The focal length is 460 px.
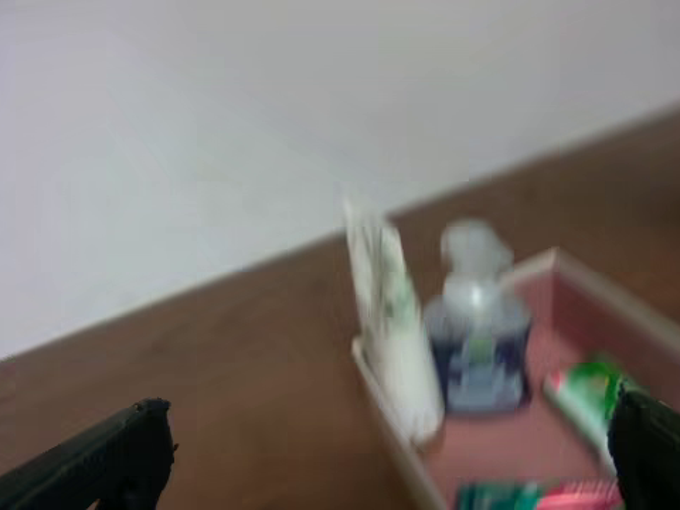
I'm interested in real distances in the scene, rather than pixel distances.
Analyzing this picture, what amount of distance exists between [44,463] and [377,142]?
1.926ft

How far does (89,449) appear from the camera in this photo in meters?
0.07

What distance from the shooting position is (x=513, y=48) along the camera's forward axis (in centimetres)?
61.8

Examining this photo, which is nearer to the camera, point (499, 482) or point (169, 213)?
point (499, 482)

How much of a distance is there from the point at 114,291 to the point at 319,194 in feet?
0.94

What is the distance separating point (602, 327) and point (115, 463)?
1.164 feet

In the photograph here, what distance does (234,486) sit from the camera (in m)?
0.37

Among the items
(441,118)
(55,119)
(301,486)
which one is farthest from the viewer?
(441,118)

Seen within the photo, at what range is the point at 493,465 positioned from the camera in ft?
1.08

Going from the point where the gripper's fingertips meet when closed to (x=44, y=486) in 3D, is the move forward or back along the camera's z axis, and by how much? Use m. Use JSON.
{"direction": "back", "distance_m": 0.030}

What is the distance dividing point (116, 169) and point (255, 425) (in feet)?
1.07

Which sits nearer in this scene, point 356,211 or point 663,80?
point 356,211

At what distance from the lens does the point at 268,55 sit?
52.9cm

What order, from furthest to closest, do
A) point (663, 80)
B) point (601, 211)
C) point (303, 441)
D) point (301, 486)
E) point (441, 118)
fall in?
point (663, 80), point (441, 118), point (601, 211), point (303, 441), point (301, 486)

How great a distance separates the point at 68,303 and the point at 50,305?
19mm

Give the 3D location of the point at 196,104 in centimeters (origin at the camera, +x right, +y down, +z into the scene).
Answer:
(-15.9, -16.9, 52.9)

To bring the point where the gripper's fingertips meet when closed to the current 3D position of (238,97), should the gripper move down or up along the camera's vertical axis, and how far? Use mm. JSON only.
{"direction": "up", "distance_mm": 215}

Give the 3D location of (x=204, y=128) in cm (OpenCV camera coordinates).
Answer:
(-15.4, -14.6, 54.4)

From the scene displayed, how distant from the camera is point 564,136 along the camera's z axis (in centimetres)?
71.8

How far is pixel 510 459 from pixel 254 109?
1.481ft

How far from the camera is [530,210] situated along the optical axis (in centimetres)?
59.6

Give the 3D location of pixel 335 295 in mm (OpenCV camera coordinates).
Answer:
(-5, 48, 546)

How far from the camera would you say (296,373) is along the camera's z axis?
18.01 inches

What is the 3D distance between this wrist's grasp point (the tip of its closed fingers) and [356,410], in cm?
32.7

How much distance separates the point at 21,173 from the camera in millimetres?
510

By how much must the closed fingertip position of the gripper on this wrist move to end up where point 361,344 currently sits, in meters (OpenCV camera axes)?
(0.009, 0.032, 0.245)

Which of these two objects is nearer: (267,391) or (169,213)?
(267,391)
